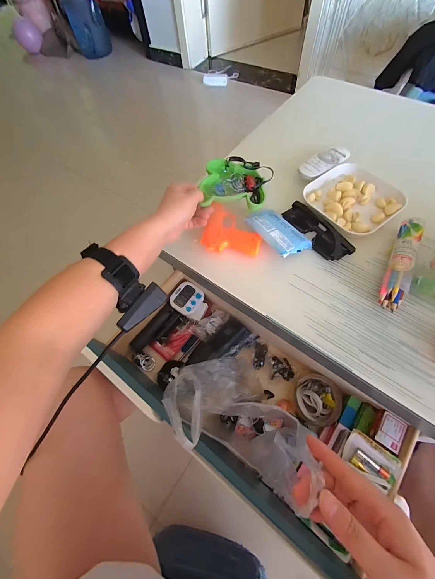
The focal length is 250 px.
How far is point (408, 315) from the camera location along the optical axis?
0.36m

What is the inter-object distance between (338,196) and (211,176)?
23.5cm

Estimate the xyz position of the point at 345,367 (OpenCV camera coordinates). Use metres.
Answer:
(0.175, 0.107, 0.336)

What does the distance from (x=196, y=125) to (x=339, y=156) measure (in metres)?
2.05

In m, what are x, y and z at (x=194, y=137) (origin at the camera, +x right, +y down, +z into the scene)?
(-0.218, -1.423, 2.286)

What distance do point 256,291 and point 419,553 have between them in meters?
0.30

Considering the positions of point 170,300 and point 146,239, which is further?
point 170,300

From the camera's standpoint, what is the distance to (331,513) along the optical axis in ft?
0.61

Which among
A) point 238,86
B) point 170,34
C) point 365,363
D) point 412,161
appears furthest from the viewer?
point 238,86

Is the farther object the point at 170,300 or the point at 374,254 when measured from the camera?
the point at 170,300

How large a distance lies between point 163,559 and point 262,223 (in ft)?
2.11

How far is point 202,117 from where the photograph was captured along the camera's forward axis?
6.744ft

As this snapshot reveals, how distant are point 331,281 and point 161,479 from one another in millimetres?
660

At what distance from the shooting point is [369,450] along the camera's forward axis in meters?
0.38

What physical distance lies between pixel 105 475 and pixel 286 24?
107.77 inches

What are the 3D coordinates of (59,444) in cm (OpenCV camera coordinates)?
(-21.7, 21.3, 33.7)

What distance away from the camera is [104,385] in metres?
0.39

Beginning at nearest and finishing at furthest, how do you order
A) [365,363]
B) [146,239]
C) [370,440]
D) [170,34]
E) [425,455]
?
[146,239]
[365,363]
[370,440]
[425,455]
[170,34]

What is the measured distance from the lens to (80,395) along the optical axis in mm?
365

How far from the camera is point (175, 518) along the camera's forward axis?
0.63m

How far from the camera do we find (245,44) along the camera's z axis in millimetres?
1890

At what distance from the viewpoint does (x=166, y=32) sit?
1584 mm

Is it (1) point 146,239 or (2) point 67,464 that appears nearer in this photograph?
(1) point 146,239
